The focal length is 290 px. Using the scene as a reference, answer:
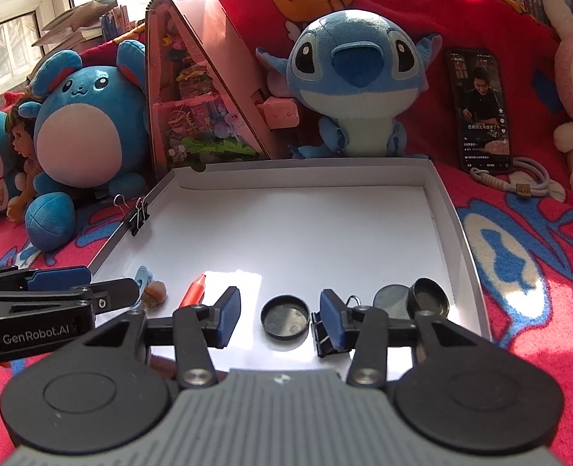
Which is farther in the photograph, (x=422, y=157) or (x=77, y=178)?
(x=77, y=178)

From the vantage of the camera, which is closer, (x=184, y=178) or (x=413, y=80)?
(x=413, y=80)

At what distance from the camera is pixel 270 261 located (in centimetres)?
23.8

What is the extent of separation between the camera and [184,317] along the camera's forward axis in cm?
8.7

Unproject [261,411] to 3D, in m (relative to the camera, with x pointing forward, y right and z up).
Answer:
(0.048, -0.005, -0.034)

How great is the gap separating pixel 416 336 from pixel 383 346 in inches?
0.59

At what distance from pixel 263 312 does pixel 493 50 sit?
16.22 inches

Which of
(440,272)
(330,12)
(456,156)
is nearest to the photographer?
(440,272)

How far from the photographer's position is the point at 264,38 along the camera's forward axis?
31.7cm

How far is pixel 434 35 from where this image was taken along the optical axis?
0.260 m

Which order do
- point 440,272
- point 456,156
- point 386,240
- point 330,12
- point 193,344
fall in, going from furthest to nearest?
1. point 456,156
2. point 330,12
3. point 386,240
4. point 440,272
5. point 193,344

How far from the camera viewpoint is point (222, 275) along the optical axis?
23.2 centimetres

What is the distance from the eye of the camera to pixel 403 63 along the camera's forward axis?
225mm

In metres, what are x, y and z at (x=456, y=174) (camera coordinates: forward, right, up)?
(0.297, 0.201, 0.067)

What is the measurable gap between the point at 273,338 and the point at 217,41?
0.298m

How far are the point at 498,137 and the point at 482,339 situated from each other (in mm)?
337

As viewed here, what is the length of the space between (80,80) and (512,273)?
0.526 m

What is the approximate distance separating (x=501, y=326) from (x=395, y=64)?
9.28 inches

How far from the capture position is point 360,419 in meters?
0.044

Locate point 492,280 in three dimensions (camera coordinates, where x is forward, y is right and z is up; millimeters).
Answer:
(184, 161, -38)

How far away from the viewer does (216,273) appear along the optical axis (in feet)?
0.771

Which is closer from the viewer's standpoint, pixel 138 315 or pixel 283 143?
pixel 138 315

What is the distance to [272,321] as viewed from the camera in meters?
0.193
